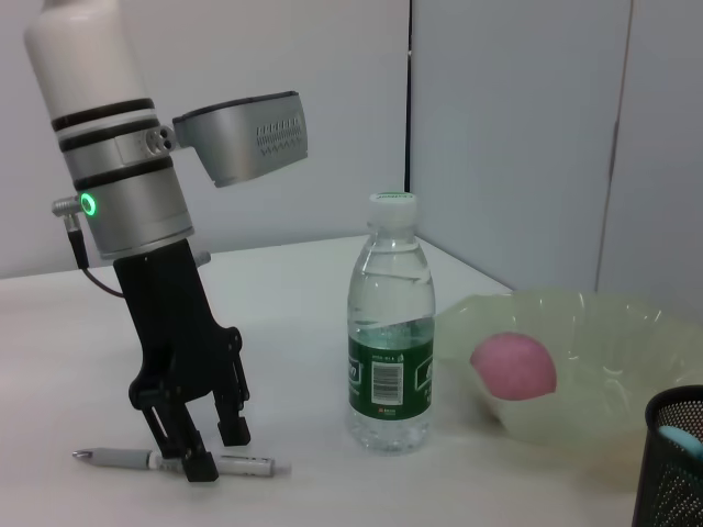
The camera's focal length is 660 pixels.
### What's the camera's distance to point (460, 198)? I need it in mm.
855 mm

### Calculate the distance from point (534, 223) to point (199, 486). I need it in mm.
447 mm

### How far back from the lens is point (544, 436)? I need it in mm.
466 mm

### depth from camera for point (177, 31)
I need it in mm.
811 mm

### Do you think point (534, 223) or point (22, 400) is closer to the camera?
Point (22, 400)

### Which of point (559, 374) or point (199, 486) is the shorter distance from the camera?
Point (199, 486)

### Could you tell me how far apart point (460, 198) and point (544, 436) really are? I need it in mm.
440 mm

